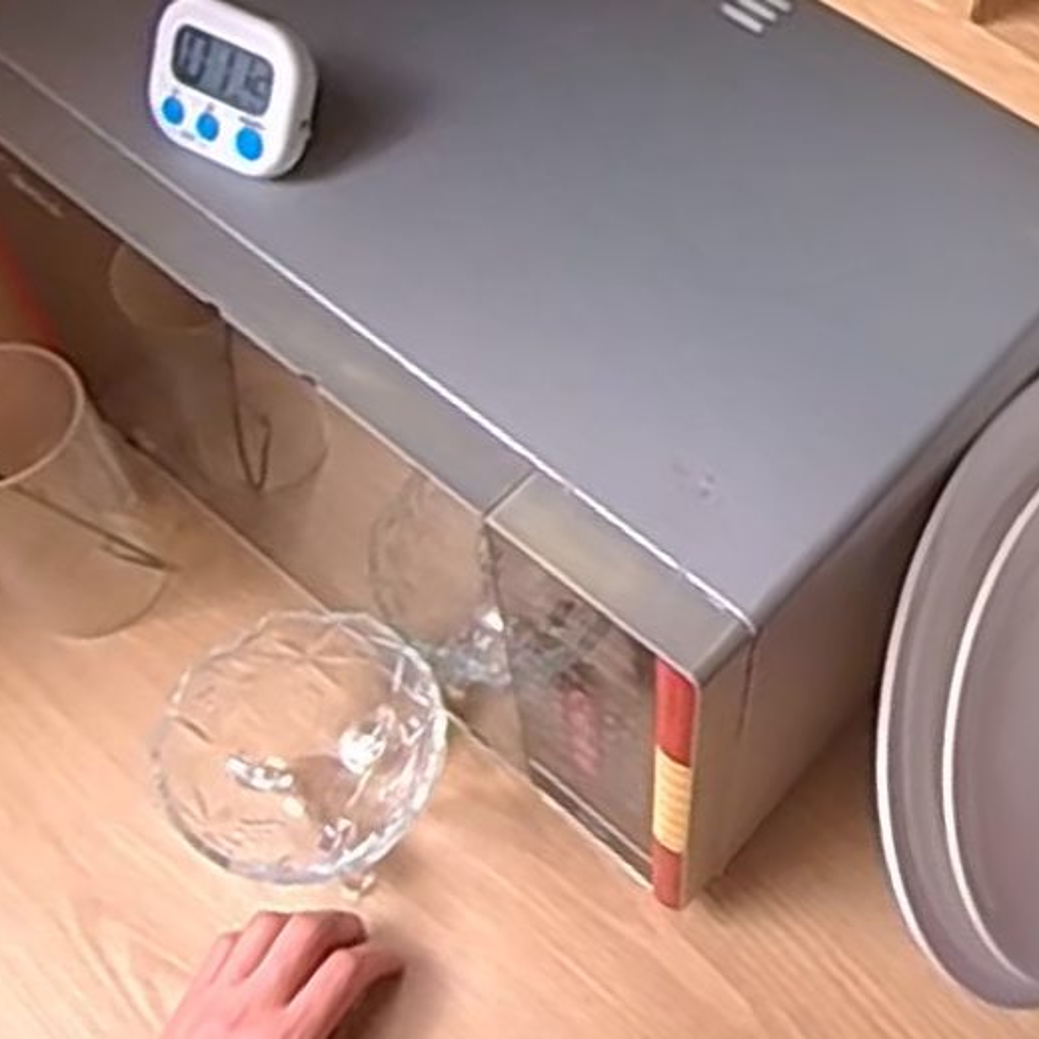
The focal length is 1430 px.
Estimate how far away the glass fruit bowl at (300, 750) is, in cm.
69.1
